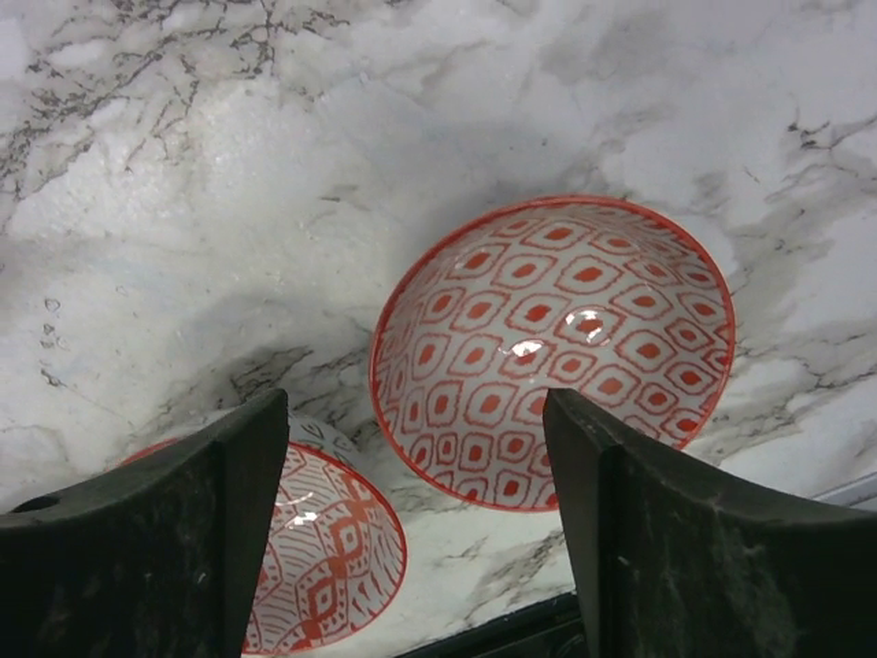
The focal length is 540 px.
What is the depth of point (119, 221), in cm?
19.8
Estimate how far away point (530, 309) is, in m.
0.217
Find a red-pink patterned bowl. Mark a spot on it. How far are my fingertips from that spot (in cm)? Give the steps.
Where the fingertips would meet: at (416, 397), depth ≈ 14.9 cm
Red-pink patterned bowl: at (589, 295), depth ≈ 21.1 cm
Ahead = object depth - fingertip depth = 21.1 - 14.9 = 6.2 cm
Right of the fingertips ≈ 6.5 cm
Down from the fingertips ≈ -3.2 cm
Distance = √(ahead² + right² + down²) = √(6.2² + 6.5² + (-3.2)²) = 9.5 cm
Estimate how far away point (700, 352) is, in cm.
18.3
